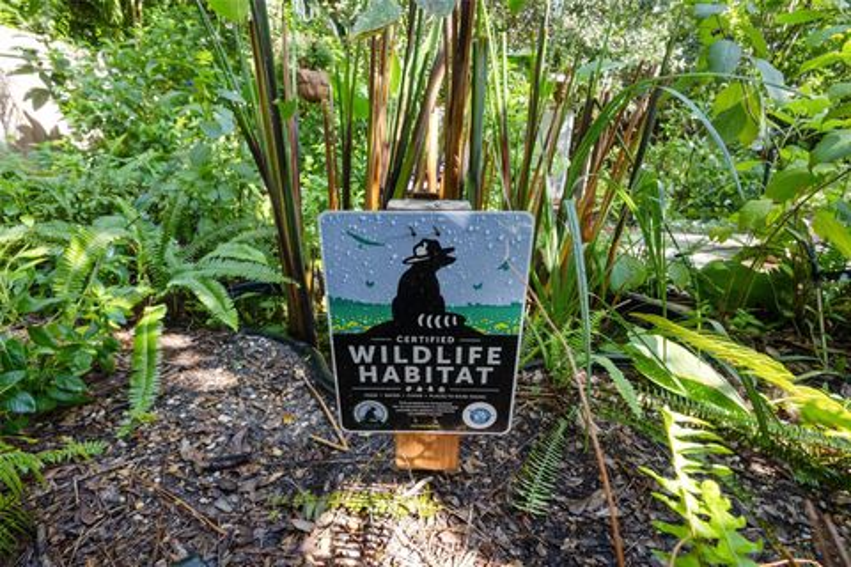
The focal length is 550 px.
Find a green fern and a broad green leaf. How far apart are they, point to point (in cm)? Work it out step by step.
Green fern: at (144, 367), depth ≈ 94.5 cm
Broad green leaf: at (683, 372), depth ≈ 74.8 cm
Gap across the image ≈ 82.7 cm
Depth gap = 94.5 - 74.8 = 19.7 cm
Distance = sqrt(gap across the image^2 + depth gap^2) = sqrt(82.7^2 + 19.7^2) = 85.0 cm
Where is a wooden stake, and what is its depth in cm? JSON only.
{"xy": [426, 443], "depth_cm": 83.6}
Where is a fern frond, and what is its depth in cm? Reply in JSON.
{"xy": [726, 351], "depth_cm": 66.2}
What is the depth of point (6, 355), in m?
0.874
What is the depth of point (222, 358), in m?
1.098
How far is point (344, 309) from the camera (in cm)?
73.0
